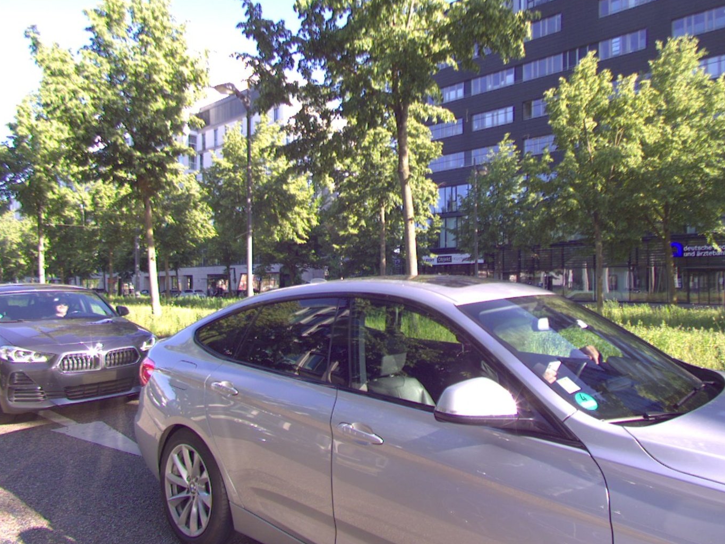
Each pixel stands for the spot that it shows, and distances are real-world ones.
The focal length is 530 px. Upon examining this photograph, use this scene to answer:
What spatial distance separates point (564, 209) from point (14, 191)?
22766 mm

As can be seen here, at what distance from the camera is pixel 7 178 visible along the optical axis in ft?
72.8

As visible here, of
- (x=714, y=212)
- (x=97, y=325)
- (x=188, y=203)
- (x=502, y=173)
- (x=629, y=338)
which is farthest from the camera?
(x=188, y=203)

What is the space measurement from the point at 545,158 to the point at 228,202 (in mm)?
18053

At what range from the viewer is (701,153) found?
2436 cm

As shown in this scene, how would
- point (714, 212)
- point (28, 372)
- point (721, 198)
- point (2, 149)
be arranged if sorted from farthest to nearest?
point (714, 212) > point (721, 198) > point (2, 149) > point (28, 372)

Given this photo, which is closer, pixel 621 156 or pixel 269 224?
pixel 621 156

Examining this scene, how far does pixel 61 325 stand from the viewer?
20.2 feet

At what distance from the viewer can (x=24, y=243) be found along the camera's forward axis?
186ft

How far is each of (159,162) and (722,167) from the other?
25.7m

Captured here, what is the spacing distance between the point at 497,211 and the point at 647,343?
96.1 feet

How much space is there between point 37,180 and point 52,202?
4.24 ft

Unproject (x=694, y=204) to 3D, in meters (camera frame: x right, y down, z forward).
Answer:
(16.01, -3.14, 25.43)

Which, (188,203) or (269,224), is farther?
(188,203)

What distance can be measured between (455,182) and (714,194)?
25878 mm

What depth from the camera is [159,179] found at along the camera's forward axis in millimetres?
16237

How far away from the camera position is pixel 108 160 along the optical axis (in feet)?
52.8

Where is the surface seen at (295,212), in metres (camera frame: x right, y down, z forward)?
(-3.84, -3.31, 30.19)

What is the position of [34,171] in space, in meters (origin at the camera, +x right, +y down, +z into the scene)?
(-15.17, -4.49, 24.66)

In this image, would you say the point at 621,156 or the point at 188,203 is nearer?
the point at 621,156

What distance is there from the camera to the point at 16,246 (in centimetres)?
6564

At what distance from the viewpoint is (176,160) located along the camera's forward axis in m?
15.8

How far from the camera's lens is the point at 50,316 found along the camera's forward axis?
7.73 meters
